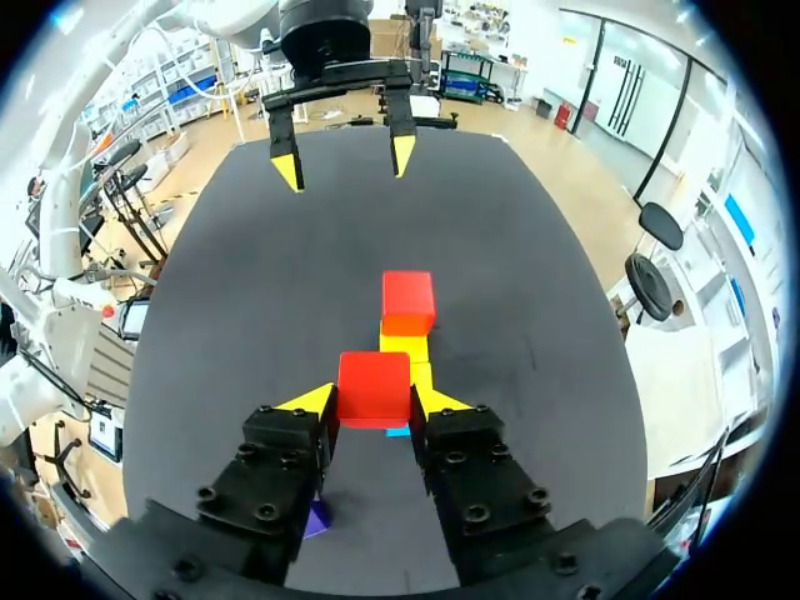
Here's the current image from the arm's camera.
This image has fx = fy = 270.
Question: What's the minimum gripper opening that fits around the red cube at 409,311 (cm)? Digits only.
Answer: 2.9

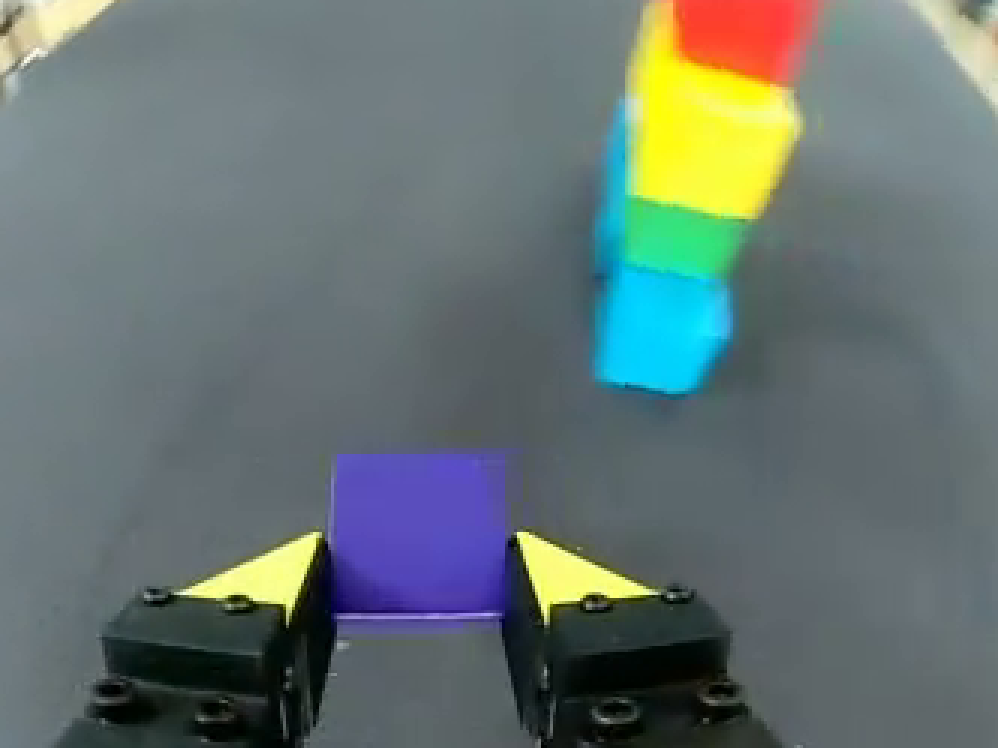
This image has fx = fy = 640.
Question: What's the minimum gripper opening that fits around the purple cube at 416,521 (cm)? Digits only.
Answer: 3.0

